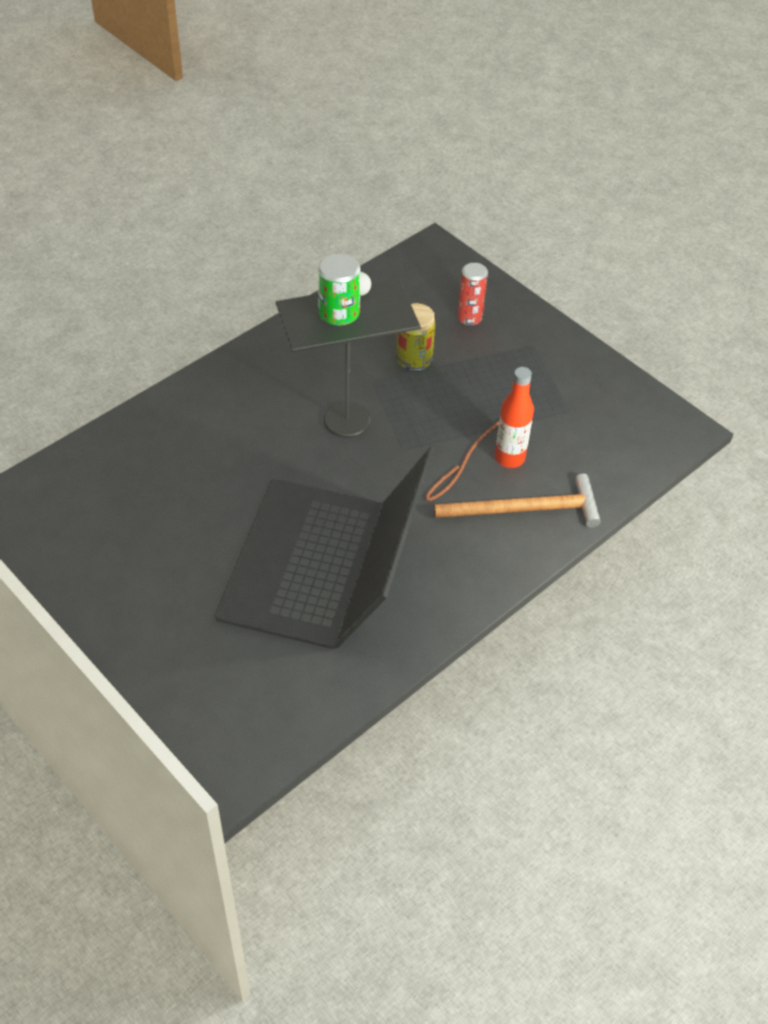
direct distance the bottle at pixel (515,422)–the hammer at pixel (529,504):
0.16 metres
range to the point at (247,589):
2.26 metres
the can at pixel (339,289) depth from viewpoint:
2.21 metres
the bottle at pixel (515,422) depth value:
2.36 metres
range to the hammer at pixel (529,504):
2.38 metres
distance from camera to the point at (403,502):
2.22 metres
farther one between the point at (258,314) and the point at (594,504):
the point at (258,314)
